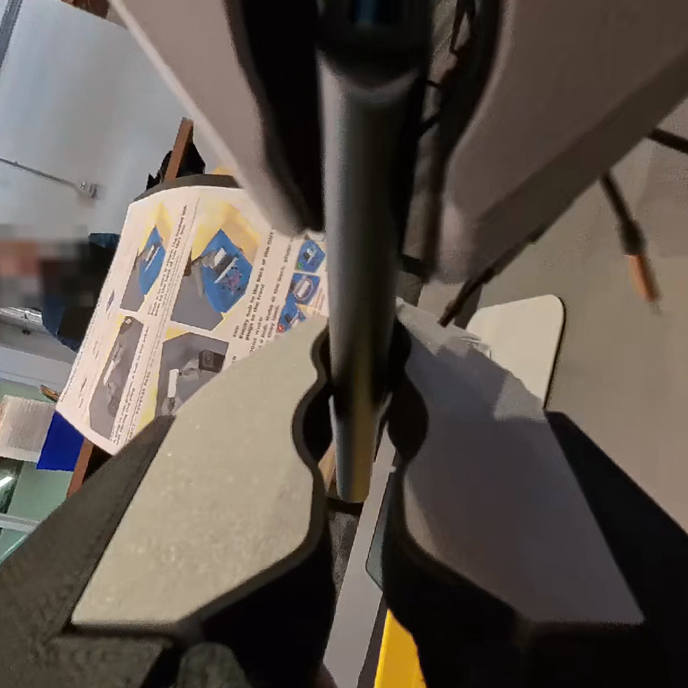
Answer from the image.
1. Along the viewing direction, how far away is pixel (630, 280)?
Approx. 39.6 centimeters.
2. What is the depth value of pixel (629, 373)?
Approx. 37.2 centimeters.
3. Let me know the depth of pixel (526, 479).
Approx. 8.0 centimeters.
4. Out of pixel (183, 647) and pixel (175, 334), which is closer in?
Pixel (183, 647).
5. Depth of pixel (249, 337) from the viewer?
Approx. 49.7 centimeters.
6. camera to pixel (47, 360) distance pls
Approx. 383.9 centimeters.
